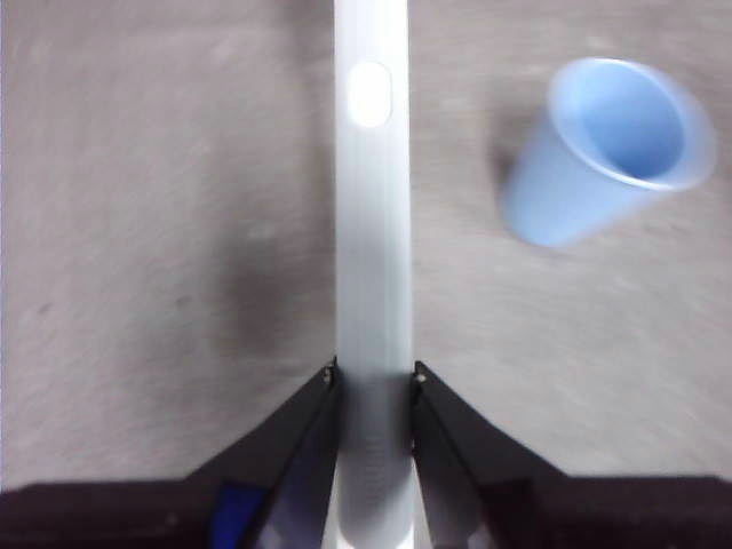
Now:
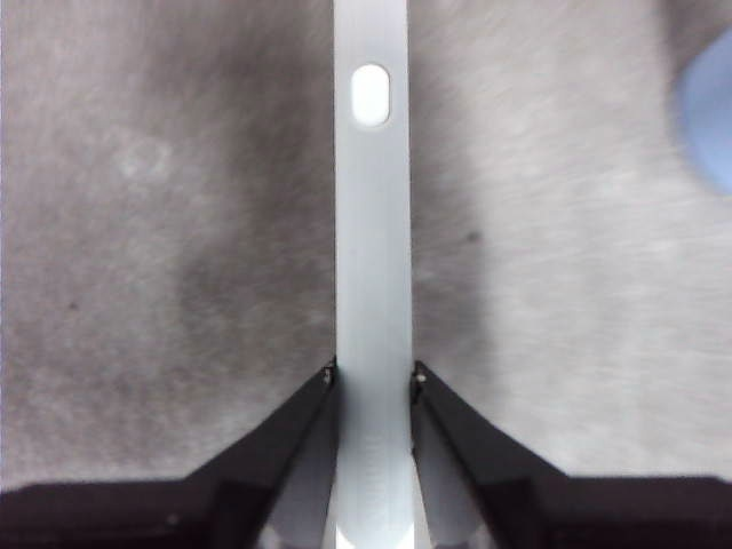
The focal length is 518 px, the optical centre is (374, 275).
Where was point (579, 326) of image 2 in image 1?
[464, 305]
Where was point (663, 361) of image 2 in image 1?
[507, 322]
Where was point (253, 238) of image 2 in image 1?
[309, 264]
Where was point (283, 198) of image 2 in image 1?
[322, 247]
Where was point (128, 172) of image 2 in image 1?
[253, 236]
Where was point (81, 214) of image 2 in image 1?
[233, 253]
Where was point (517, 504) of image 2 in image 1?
on the gripper
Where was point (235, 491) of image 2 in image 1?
on the gripper
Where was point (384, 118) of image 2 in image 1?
moved
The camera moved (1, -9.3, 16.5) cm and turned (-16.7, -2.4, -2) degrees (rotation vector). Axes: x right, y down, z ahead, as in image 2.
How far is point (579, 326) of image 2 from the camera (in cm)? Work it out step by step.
In image 1: (464, 305)
Lens distortion: small
With the camera's turn undone = (464, 305) rotated by (16.7, 2.4, 2) degrees = (491, 155)
Parallax in y = 155 - 326 = -171 px
Pixels from centre = 155 - 275 = -120 px
Depth = (focal length · move down - pixels from centre · move ahead) / parallax = (518 · (-9.3) - (-120) · 16.5) / (-171) = (-4817.4 - (-1980)) / (-171) = -2837.4 / (-171) = 16.6 cm
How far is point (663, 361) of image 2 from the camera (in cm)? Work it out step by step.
In image 1: (507, 322)
Lens distortion: small
With the camera's turn undone = (507, 322) rotated by (16.7, 2.4, 2) degrees = (534, 174)
Parallax in y = 174 - 361 = -187 px
Pixels from centre = 174 - 275 = -101 px
Depth = (focal length · move down - pixels from centre · move ahead) / parallax = (518 · (-9.3) - (-101) · 16.5) / (-187) = (-4817.4 - (-1666.5)) / (-187) = -3150.9 / (-187) = 16.8 cm
